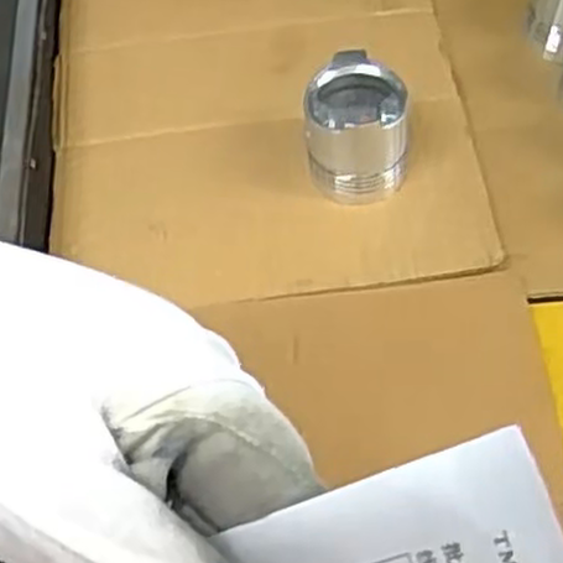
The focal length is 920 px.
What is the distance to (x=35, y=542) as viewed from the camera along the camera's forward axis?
15.8cm

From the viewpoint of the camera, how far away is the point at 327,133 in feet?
2.443

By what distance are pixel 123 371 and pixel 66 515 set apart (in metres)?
0.030

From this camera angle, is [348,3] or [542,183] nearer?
[542,183]

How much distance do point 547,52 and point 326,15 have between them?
0.727 feet

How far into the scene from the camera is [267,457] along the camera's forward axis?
175mm

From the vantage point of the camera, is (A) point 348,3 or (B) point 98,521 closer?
(B) point 98,521

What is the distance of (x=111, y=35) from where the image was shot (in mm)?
955

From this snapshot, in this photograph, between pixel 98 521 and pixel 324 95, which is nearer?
pixel 98 521

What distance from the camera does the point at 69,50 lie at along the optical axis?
96.0 centimetres

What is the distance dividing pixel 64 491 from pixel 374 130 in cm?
59.6

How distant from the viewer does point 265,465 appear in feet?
0.571

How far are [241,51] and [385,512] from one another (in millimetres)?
805

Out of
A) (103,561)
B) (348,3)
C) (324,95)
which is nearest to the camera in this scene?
(103,561)

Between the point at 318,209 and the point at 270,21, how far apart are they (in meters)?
0.239

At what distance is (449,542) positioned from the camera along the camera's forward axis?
0.155m

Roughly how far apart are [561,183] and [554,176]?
0.012 meters

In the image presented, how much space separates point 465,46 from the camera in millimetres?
945

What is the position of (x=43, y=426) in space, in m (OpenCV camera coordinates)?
(-0.043, 0.026, 0.167)

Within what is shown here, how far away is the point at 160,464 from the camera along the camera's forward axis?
172 millimetres

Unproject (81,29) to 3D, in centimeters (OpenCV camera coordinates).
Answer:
(-20.7, -26.1, 96.6)

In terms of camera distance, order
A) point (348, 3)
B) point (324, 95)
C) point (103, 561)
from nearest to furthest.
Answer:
point (103, 561) → point (324, 95) → point (348, 3)

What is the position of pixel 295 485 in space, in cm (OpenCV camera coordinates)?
(0.3, 3.9, 17.5)
